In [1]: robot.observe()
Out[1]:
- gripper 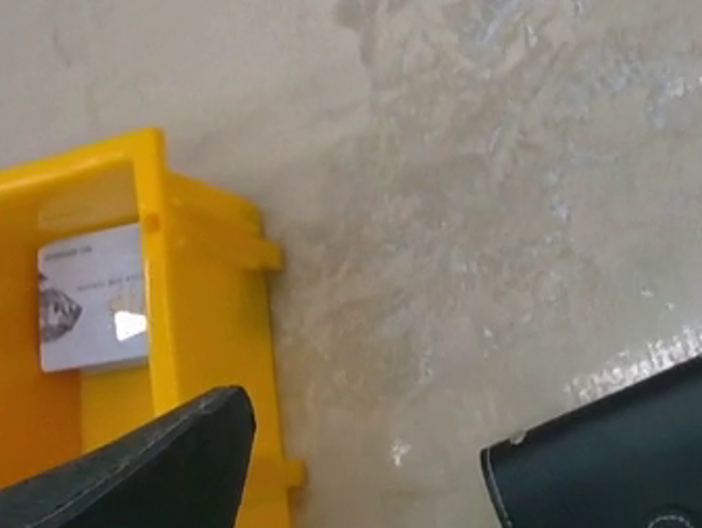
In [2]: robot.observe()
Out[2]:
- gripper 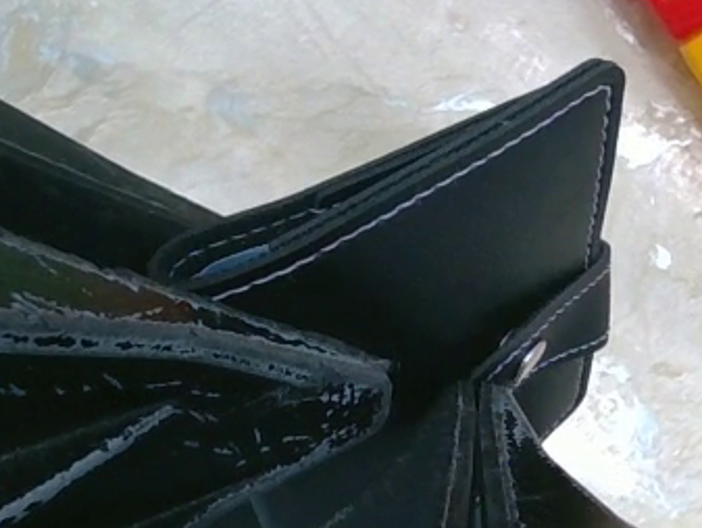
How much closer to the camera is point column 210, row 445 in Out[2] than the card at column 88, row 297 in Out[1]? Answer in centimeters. 25.2
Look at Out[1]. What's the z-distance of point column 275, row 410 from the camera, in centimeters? 34.0
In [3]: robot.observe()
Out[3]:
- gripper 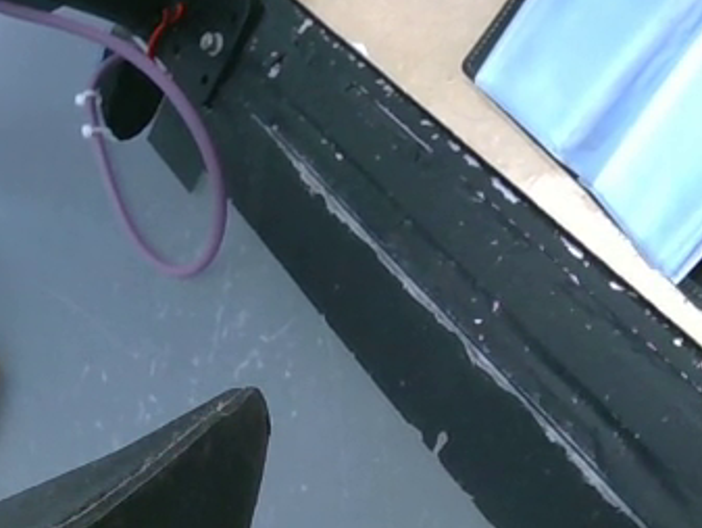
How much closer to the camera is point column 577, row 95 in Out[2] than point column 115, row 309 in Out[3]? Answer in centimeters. 44.4
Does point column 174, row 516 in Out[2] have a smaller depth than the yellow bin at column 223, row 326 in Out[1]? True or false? true
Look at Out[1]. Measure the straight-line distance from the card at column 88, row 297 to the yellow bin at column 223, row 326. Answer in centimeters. 7.8
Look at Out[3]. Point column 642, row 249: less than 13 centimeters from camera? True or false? false
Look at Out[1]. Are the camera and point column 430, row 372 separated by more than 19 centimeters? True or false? true
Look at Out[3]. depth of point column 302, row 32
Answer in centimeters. 45.1
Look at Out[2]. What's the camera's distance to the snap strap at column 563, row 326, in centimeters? 14.1
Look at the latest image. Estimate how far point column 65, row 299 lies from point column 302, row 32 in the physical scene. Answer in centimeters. 27.5
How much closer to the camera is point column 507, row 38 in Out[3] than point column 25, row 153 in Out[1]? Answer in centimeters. 9.4
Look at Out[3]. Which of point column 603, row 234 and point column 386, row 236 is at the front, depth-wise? point column 603, row 234
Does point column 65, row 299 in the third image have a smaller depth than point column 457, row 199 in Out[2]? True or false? false
